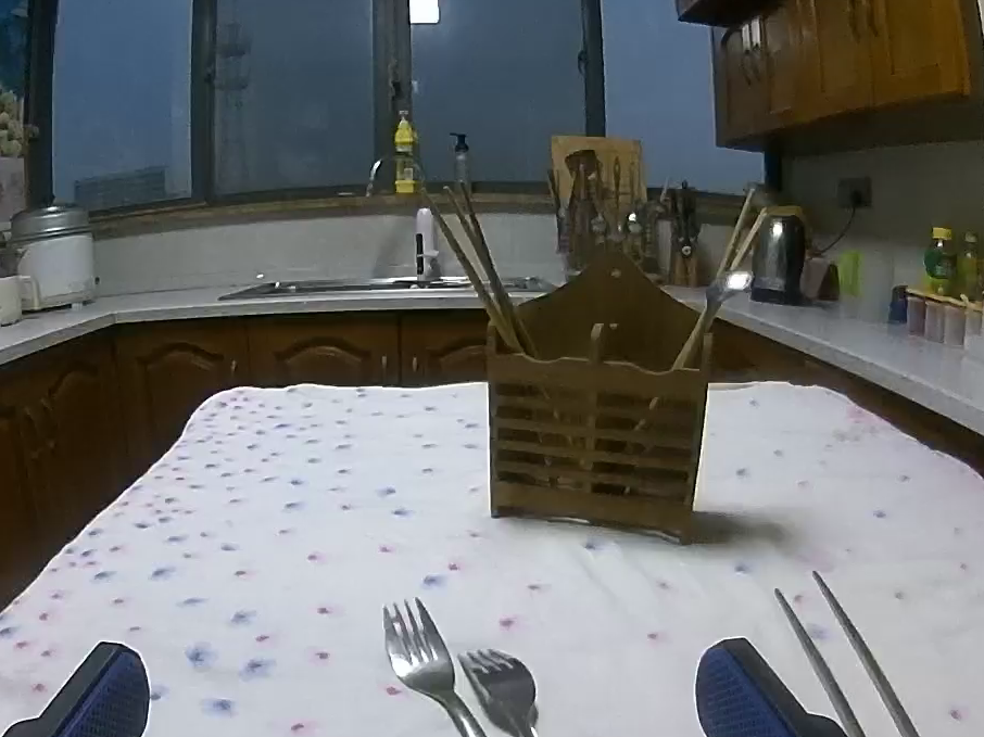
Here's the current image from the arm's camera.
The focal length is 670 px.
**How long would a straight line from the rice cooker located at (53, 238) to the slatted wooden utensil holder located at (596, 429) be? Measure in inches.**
Approximately 68.5 inches.

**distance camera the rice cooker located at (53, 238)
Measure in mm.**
Approximately 1595 millimetres.

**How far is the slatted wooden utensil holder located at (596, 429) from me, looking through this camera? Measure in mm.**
Approximately 429 millimetres.

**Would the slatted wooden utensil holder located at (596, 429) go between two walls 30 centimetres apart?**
Yes.

